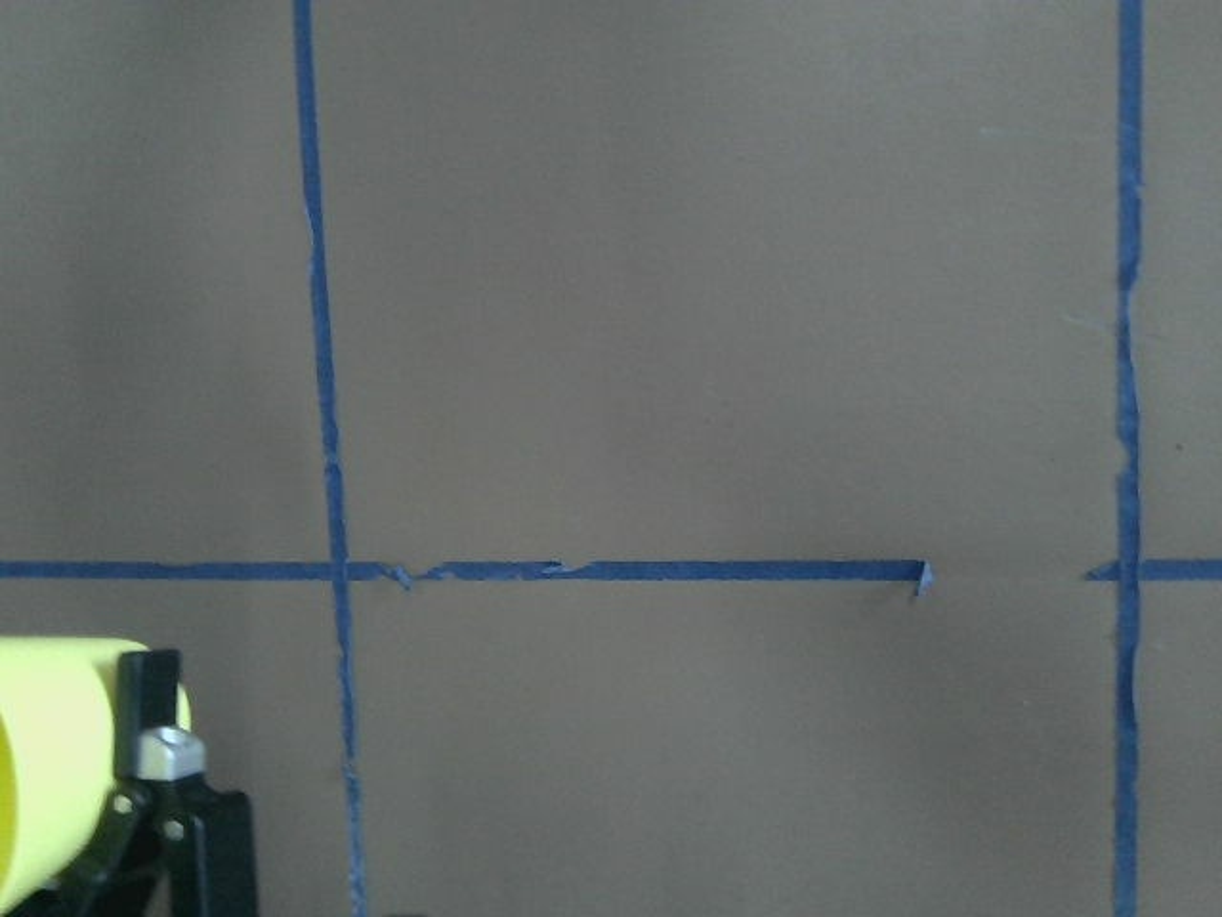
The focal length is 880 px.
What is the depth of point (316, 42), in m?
0.462
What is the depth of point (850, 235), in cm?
42.4
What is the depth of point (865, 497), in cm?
43.1
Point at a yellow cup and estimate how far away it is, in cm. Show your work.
Pixel: (58, 679)
Edge pixels: (72, 639), (72, 858)
Apparent size = 858 − 639 = 219 px
Actual size ≈ 6.4 cm
Depth = focal length × actual size ÷ apparent size = 880 × 6.4 ÷ 219 = 25.7 cm
